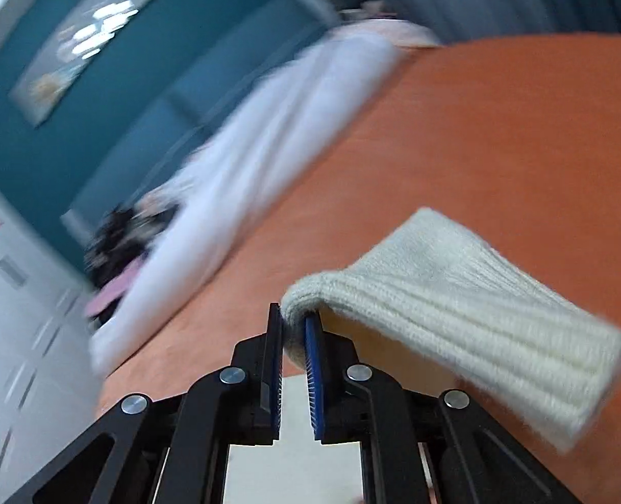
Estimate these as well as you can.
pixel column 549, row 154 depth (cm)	36.6
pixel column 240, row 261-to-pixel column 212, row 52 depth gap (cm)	59.9
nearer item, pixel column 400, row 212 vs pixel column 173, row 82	pixel column 400, row 212
